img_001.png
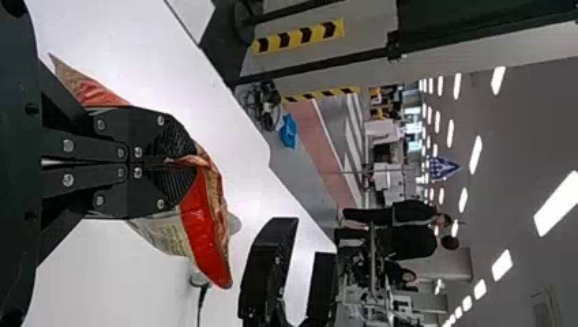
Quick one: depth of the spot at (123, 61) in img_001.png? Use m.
about 0.5 m
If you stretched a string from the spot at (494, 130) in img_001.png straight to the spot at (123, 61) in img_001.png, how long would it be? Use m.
about 5.8 m
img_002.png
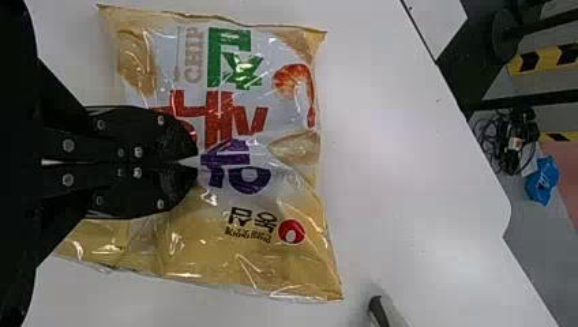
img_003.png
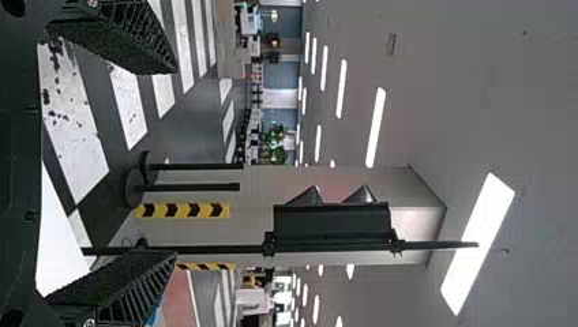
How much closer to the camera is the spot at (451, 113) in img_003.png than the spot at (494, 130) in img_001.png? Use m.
2.4 m
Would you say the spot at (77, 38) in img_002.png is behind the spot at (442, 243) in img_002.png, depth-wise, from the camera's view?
no
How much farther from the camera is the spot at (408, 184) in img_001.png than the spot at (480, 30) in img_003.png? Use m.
8.4 m
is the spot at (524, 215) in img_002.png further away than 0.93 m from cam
yes
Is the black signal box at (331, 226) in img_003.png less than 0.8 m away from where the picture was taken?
no
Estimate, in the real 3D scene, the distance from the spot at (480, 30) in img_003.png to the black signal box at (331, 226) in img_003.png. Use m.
about 1.8 m
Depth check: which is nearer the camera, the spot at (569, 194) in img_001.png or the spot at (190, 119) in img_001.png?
the spot at (190, 119) in img_001.png
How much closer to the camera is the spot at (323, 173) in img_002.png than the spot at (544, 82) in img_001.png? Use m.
2.9 m
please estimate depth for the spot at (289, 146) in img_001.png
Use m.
about 3.0 m
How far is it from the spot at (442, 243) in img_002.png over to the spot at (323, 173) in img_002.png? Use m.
about 0.3 m
